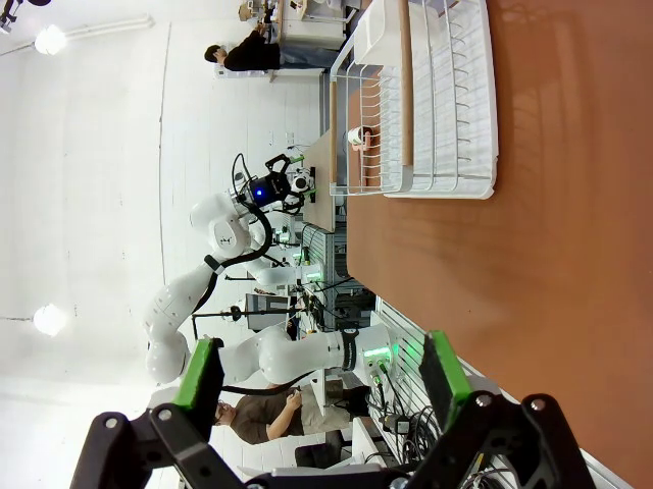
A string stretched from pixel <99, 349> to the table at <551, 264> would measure 14 feet.
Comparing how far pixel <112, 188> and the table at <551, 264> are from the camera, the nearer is the table at <551, 264>.
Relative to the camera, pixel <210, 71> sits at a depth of 12 feet.
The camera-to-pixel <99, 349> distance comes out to 12 feet.
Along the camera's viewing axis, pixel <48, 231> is 11 feet out.
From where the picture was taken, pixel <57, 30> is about 10 feet away.
